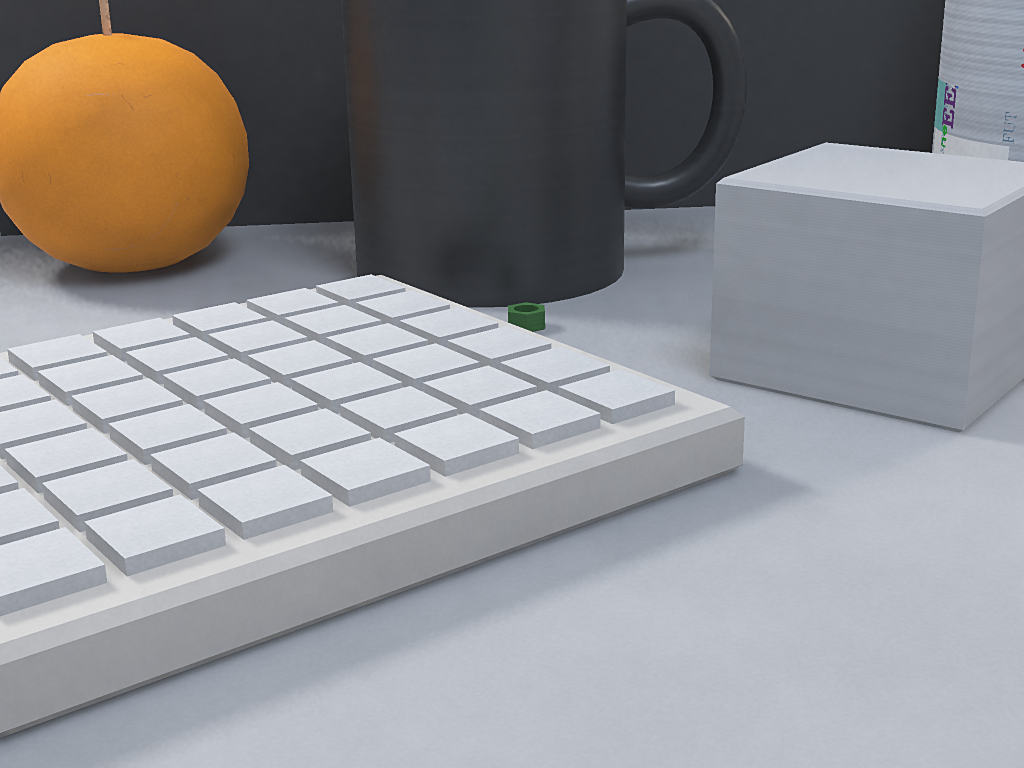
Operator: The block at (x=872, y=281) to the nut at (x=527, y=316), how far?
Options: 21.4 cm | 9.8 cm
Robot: 9.8 cm
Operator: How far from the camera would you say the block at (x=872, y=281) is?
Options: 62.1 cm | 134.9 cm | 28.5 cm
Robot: 28.5 cm
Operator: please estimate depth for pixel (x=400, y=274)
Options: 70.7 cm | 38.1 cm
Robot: 38.1 cm
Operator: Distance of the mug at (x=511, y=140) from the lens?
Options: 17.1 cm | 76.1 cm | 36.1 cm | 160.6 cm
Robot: 36.1 cm
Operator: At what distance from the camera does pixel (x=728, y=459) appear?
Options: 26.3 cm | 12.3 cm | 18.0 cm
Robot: 26.3 cm
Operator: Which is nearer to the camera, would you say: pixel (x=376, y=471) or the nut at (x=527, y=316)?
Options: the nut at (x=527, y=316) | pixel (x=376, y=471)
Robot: pixel (x=376, y=471)
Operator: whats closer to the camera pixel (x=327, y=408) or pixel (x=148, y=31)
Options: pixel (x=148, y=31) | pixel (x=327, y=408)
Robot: pixel (x=327, y=408)
